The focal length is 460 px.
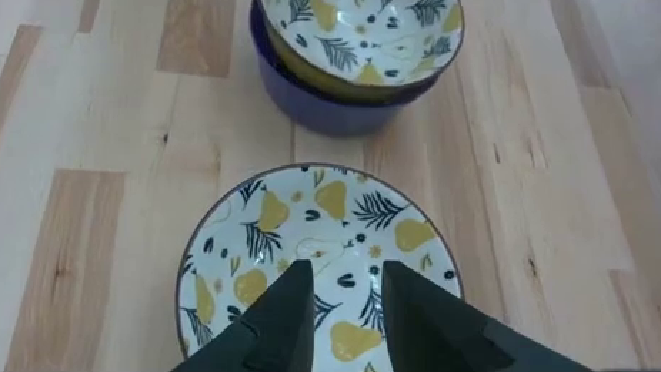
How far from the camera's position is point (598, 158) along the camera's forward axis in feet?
1.116

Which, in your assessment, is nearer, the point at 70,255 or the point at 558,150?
the point at 70,255

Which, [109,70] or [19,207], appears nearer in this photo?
[19,207]

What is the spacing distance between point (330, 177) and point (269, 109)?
0.098m

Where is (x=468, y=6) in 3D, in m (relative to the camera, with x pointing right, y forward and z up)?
(0.112, 0.387, 0.146)

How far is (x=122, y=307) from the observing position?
223 mm

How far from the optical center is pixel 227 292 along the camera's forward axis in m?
0.215

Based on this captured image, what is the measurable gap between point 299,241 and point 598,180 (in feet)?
0.737

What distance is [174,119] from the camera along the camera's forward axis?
27.8cm

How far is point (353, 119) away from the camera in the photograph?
277mm

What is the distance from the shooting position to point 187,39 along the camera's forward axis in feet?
1.011

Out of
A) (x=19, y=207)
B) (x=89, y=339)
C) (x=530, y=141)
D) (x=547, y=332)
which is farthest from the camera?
(x=530, y=141)

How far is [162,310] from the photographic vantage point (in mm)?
226

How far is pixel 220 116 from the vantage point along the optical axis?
28.6 cm

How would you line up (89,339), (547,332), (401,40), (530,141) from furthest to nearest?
(530,141), (401,40), (547,332), (89,339)

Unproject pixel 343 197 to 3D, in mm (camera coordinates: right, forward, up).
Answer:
(6, 226, -6)

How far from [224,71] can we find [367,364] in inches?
7.88

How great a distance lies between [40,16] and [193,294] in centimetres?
23.0

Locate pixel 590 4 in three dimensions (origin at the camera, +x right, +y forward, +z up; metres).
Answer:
(0.228, 0.424, 0.160)

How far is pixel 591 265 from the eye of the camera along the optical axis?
11.70 inches

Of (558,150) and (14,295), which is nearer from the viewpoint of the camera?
(14,295)

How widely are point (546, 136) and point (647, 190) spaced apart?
7.9cm

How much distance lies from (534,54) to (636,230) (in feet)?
0.498
